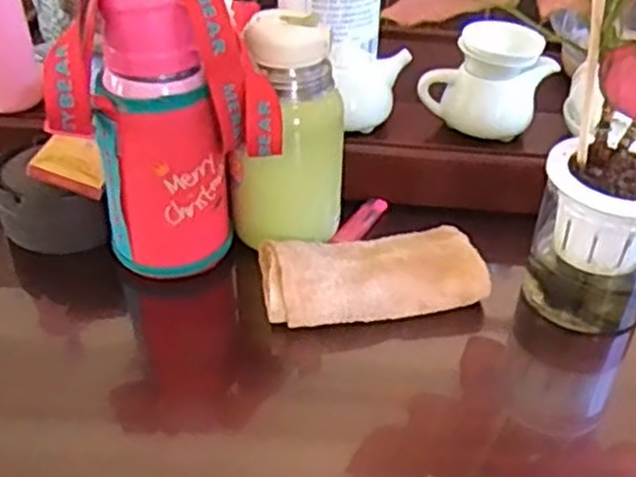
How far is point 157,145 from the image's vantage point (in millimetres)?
547

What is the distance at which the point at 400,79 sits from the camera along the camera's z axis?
2.355ft

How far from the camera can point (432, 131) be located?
73.3 cm

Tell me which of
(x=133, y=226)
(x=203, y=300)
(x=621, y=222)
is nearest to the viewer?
(x=621, y=222)

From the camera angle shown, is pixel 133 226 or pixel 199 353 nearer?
pixel 133 226

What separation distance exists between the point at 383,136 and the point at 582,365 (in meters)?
0.284

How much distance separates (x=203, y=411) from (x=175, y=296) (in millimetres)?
139

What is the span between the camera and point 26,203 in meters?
0.604

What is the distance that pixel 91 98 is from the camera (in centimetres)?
53.5

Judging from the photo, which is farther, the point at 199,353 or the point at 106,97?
the point at 199,353

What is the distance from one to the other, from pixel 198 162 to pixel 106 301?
181mm

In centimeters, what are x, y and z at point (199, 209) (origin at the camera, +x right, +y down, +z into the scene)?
(-9.0, -2.0, 58.8)

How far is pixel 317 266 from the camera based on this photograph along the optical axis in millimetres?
571

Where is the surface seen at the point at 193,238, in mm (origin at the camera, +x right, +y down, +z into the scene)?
(-96, 2, 596)

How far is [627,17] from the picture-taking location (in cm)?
77.5

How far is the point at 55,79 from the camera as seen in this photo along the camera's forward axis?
0.506m

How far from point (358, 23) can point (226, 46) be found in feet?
0.829

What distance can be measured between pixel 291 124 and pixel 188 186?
0.092m

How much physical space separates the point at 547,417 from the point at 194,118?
0.385 meters

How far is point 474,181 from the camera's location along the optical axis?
0.704 m

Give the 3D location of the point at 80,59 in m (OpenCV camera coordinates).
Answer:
(-0.150, -0.112, 0.505)

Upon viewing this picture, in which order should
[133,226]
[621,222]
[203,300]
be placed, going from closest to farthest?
[621,222] < [133,226] < [203,300]

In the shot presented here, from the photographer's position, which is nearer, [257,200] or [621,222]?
[621,222]
